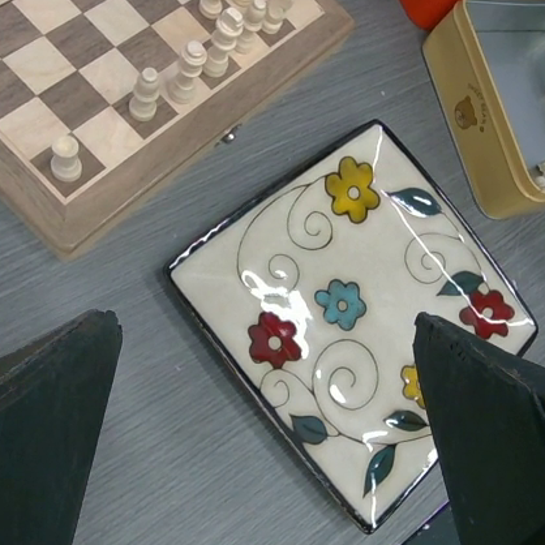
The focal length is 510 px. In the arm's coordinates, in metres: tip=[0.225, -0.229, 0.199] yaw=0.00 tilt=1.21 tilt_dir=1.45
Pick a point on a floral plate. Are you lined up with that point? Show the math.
Floral plate: at (308, 286)
Spot straight below the gripper: (169, 380)
Error right in the image ~ 0.088 m
Error up in the image ~ 0.064 m
Image right, in the arm's axes = (cos(yaw), sin(yaw)) = (cos(0.00), sin(0.00)) = (1.000, 0.000)
Image up, in the arm's axes = (-sin(yaw), cos(yaw)) = (0.000, 1.000)
Move = error right * image right + error up * image up = 0.088 * (1.000, 0.000) + 0.064 * (0.000, 1.000) = (0.088, 0.064) m
New position = tip + move = (0.225, -0.229) + (0.088, 0.064) = (0.313, -0.165) m
Distance to move = sqrt(0.088**2 + 0.064**2) = 0.109 m
Lined up (within 0.02 m)? 0.109 >= 0.02, so no
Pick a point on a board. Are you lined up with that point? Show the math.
Board: at (16, 47)
Spot straight below the gripper: (169, 380)
Error right in the image ~ -0.110 m
Error up in the image ~ 0.190 m
Image right, in the arm's axes = (cos(yaw), sin(yaw)) = (cos(0.00), sin(0.00)) = (1.000, 0.000)
Image up, in the arm's axes = (-sin(yaw), cos(yaw)) = (0.000, 1.000)
Move = error right * image right + error up * image up = -0.110 * (1.000, 0.000) + 0.190 * (0.000, 1.000) = (-0.110, 0.190) m
New position = tip + move = (0.225, -0.229) + (-0.110, 0.190) = (0.115, -0.039) m
Distance to move = sqrt((-0.110)**2 + 0.190**2) = 0.220 m
Lined up (within 0.02 m)? 0.220 >= 0.02, so no
